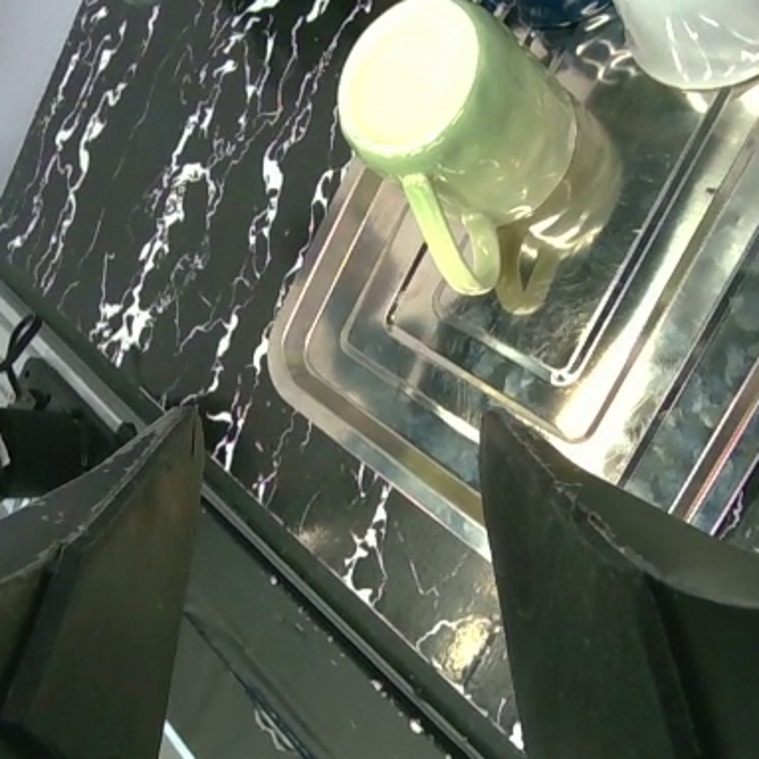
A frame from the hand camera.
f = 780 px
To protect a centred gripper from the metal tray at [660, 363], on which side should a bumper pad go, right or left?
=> Right.
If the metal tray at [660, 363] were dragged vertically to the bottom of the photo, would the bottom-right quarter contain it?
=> Yes.
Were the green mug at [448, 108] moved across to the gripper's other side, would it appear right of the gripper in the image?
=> No.
